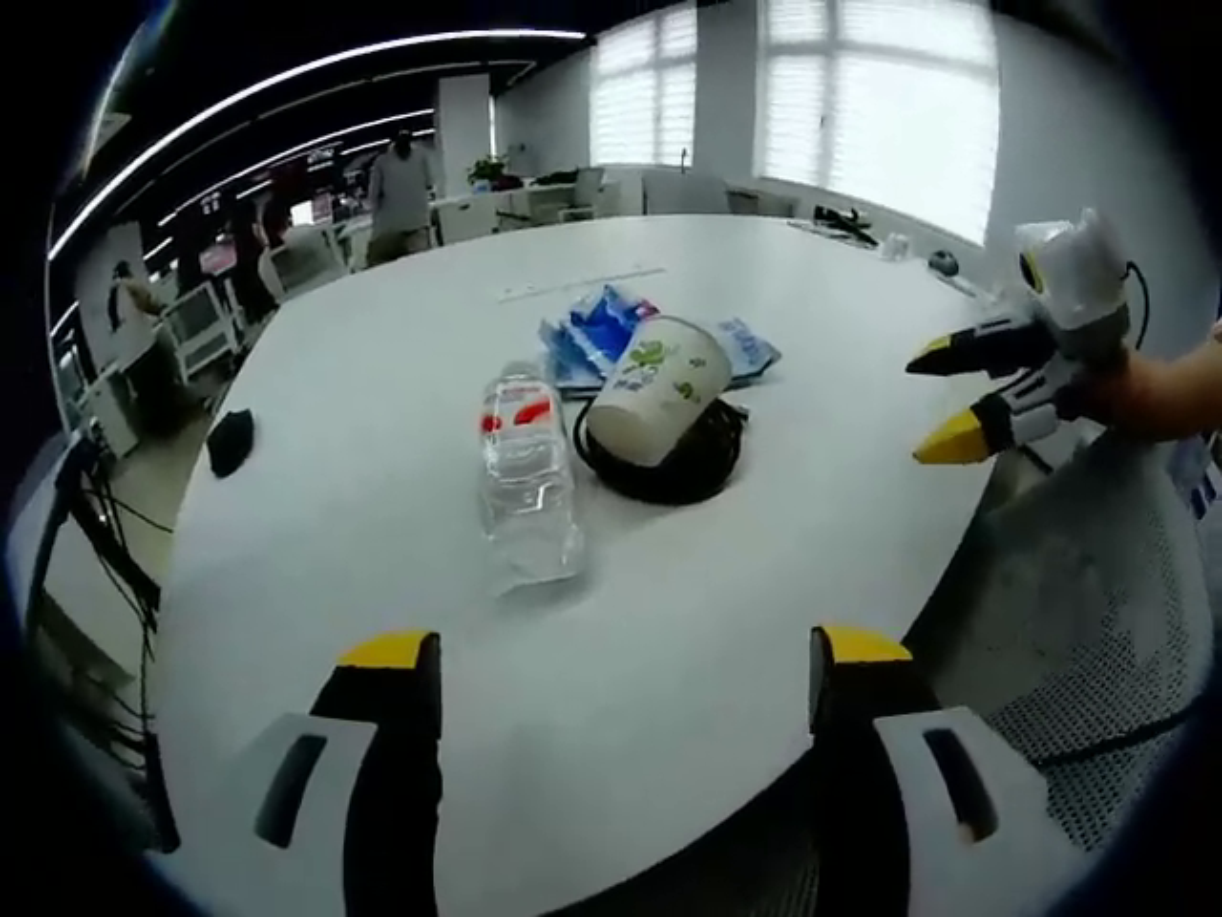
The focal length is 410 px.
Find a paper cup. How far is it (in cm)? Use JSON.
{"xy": [673, 371], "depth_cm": 23.0}
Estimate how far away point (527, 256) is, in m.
0.716
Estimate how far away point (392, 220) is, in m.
2.008
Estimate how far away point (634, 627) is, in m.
0.187
